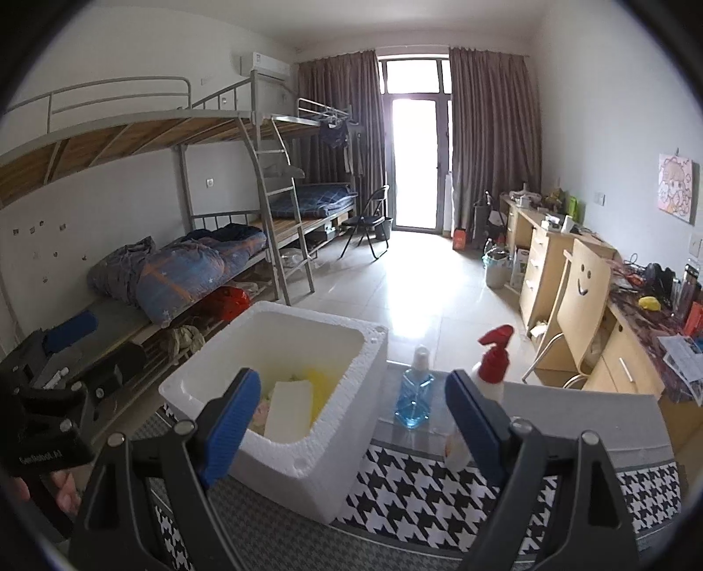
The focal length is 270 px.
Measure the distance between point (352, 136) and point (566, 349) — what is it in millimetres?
3197

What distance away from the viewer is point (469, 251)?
9.888 feet

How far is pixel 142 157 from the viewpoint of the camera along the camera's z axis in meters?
1.498

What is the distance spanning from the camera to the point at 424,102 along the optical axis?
280.1cm

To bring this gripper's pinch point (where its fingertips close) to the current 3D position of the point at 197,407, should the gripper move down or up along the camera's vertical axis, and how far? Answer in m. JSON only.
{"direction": "down", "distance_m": 0.052}

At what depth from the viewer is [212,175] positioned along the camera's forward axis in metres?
2.314

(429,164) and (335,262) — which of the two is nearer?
(335,262)

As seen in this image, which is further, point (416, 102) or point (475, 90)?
point (416, 102)

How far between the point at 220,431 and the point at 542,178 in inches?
145.98

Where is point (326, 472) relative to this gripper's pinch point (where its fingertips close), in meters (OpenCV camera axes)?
(-0.020, 0.089, 0.037)

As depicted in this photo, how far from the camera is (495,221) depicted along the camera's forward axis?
255.9 centimetres

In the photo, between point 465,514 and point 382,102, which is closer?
point 465,514

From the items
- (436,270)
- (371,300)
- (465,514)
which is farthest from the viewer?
(436,270)

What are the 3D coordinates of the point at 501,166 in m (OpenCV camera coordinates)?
(1.900, -1.685, 2.726)

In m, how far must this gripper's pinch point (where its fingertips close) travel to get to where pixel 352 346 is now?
0.149

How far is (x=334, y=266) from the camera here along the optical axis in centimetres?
272.1

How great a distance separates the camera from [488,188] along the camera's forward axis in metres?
2.903

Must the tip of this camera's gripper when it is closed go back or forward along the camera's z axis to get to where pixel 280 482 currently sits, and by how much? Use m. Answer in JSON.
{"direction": "forward", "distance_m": 0.027}

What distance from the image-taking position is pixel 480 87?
228.3cm

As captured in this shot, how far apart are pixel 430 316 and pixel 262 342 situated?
173.7 centimetres

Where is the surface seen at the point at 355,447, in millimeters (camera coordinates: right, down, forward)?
(4, 146, 237)

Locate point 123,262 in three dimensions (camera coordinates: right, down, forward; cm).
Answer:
(-155.4, -25.3, 132.8)

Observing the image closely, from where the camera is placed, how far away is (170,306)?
1.057 meters

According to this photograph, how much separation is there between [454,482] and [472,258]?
2.962 m

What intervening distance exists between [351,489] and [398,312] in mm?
1766

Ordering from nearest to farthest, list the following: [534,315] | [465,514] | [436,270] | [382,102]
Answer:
[465,514] < [534,315] < [436,270] < [382,102]

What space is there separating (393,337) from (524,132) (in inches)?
120.49
